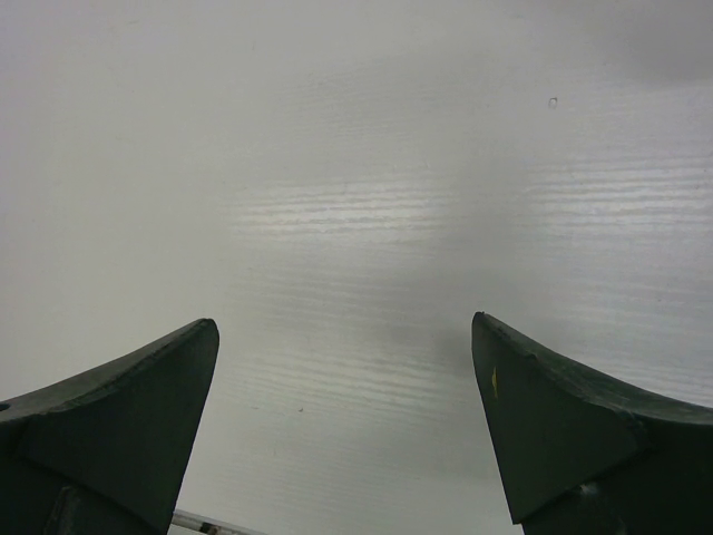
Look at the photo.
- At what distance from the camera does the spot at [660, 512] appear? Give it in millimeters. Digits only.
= 61
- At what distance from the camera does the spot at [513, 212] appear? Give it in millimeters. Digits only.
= 205
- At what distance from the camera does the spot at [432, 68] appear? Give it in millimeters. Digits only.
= 216
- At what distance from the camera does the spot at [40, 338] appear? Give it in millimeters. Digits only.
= 318
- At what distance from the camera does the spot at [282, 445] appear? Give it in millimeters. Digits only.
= 251
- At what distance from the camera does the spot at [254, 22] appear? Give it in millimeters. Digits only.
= 249
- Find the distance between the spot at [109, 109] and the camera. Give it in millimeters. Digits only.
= 288
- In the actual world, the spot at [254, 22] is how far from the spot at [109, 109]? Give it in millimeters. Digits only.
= 118
